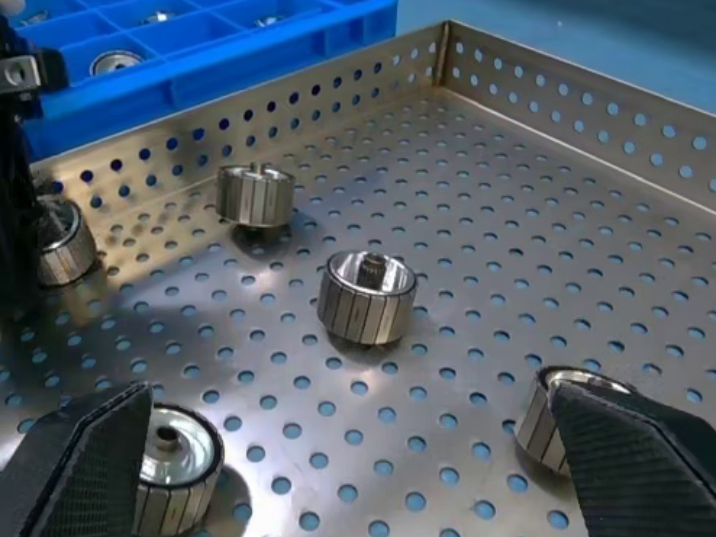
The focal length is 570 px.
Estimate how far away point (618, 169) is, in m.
0.30
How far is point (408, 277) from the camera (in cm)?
21.6
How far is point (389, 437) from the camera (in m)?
0.20
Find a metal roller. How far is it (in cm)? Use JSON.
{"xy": [368, 286], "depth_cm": 21.5}
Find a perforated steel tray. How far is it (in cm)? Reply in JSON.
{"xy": [568, 211], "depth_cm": 27.8}
